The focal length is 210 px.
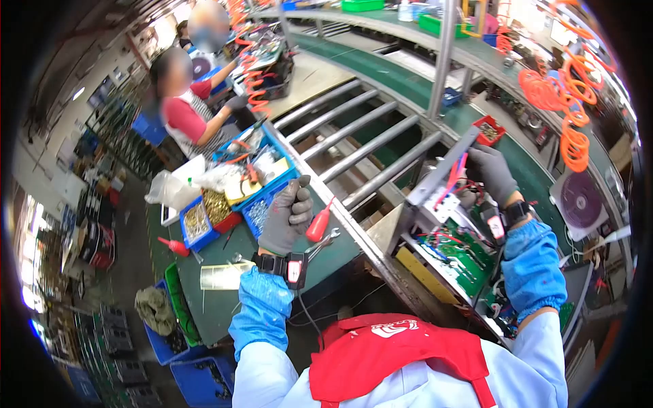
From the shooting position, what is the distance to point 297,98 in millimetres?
1141

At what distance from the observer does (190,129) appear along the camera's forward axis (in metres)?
0.892

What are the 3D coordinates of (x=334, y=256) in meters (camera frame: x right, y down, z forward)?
(0.021, 0.182, 0.655)

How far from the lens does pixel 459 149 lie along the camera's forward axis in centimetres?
32.1

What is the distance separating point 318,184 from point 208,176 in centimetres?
44.7

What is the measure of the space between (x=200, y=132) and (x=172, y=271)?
91.1cm

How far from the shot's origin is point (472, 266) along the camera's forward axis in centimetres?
33.7

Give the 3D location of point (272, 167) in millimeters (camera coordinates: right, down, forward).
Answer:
(-203, -117, 741)

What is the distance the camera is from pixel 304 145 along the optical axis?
1.331m

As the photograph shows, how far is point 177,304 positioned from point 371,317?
1276mm

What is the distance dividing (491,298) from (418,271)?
0.818 feet

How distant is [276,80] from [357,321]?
1221 millimetres

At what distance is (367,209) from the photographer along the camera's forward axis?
1189mm

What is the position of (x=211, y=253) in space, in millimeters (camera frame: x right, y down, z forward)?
(-462, 212, 711)

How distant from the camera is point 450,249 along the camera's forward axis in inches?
14.34

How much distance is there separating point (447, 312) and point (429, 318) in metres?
0.062

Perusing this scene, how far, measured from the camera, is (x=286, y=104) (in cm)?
114.1

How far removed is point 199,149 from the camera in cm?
105.9
